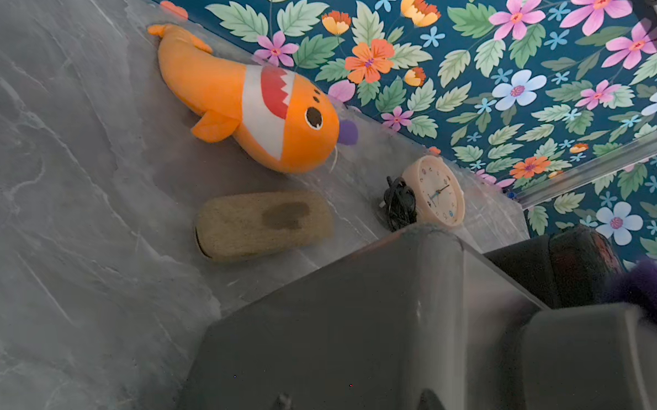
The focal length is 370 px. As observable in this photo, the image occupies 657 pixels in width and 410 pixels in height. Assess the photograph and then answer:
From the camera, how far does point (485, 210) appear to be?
76.8cm

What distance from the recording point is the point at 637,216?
2.374ft

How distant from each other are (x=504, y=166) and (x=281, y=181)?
0.572m

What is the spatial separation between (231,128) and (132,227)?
126 millimetres

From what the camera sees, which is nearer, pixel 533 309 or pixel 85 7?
pixel 533 309

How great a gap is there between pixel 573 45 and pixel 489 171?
0.338 meters

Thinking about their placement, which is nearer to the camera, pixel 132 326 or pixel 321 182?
pixel 132 326

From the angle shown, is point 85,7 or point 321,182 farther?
point 321,182

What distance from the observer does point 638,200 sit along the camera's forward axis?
72.7 centimetres

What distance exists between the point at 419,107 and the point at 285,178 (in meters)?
0.301

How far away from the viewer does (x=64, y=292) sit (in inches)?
12.07

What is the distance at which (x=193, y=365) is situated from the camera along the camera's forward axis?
33.0 cm

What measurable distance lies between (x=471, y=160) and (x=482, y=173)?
0.074 meters

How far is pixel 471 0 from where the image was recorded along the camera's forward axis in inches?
18.56

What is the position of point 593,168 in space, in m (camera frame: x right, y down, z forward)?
(0.608, -0.078, 0.788)

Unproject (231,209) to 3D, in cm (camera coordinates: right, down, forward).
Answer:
(-9.3, 0.3, 37.4)

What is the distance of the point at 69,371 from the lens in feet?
0.955

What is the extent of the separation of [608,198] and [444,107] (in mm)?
469

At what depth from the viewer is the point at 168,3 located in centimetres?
47.4

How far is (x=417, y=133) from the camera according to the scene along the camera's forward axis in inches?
27.63

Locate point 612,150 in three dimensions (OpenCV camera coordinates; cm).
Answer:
(62.9, -11.3, 75.9)

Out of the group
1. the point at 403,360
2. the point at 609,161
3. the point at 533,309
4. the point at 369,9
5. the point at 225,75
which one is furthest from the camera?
the point at 609,161

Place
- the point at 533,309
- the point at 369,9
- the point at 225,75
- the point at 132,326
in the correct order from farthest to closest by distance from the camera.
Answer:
the point at 369,9 > the point at 225,75 > the point at 132,326 > the point at 533,309
